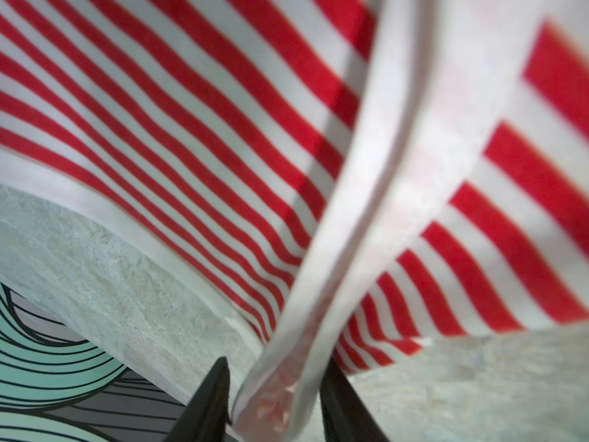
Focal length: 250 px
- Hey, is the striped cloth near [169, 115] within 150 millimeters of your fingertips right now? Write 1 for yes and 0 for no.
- 1
